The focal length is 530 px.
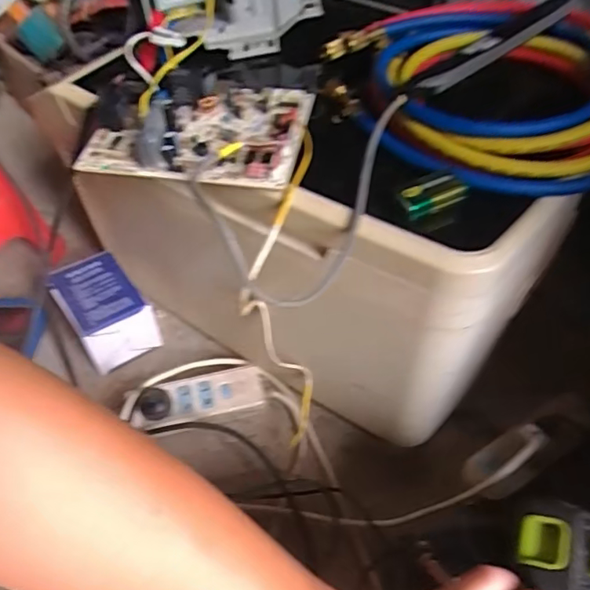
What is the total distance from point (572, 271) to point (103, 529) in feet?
2.475

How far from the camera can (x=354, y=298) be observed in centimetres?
41.3

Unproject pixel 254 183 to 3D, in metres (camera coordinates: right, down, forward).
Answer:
(-0.031, -0.082, 0.400)

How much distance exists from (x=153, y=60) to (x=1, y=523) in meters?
0.398

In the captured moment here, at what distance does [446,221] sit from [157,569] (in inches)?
11.70

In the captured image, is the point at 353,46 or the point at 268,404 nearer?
the point at 353,46

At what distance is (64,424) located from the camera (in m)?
0.192

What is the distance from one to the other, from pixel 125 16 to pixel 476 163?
791 mm

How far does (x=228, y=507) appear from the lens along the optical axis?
0.763ft

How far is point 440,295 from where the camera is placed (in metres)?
0.370

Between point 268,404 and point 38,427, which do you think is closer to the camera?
point 38,427

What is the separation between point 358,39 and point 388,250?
0.225m

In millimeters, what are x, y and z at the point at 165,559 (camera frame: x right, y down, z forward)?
(-51, 104, 199)

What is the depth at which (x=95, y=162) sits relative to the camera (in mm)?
420

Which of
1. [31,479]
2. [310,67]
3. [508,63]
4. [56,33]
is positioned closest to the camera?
[31,479]

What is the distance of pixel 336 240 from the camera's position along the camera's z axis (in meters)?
0.391

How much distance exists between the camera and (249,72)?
53.1cm

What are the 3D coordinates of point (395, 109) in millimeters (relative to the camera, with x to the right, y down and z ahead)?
(72, -134, 401)

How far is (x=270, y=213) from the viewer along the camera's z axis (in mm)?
418

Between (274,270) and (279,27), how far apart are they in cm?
24.1

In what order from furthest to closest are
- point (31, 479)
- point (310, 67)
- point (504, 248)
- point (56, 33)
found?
point (56, 33), point (310, 67), point (504, 248), point (31, 479)

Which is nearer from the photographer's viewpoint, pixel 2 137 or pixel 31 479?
pixel 31 479

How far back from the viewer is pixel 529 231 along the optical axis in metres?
0.376
